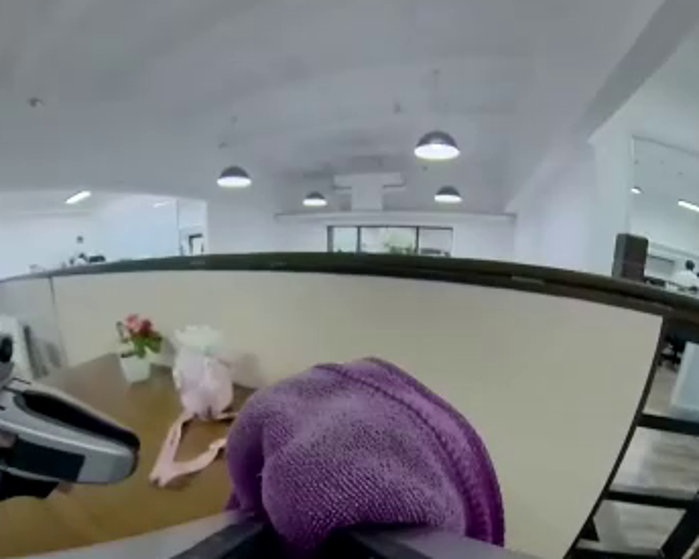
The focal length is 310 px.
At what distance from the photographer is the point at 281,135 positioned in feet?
16.311

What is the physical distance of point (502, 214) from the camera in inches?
203.49

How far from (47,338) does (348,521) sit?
1.729 meters

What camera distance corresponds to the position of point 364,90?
3947 millimetres

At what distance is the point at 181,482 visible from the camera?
306 millimetres

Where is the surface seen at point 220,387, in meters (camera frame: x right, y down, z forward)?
(-0.218, 0.177, 0.465)

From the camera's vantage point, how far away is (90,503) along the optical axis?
0.232 m

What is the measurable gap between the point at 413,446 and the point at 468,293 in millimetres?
409

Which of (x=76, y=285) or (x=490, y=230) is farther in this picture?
(x=490, y=230)

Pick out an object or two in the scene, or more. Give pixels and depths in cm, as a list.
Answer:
- cloth [358, 442]: 8.6 cm

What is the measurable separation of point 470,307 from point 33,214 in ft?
19.678

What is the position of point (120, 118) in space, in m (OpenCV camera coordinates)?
(-3.087, -2.489, 3.610)

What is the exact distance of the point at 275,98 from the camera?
4.101m

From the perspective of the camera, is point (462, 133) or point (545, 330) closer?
point (545, 330)

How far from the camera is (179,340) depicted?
0.468 m

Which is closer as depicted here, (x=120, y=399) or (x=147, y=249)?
(x=120, y=399)

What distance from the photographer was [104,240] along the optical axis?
4.490 metres

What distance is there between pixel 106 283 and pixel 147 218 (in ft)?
16.975
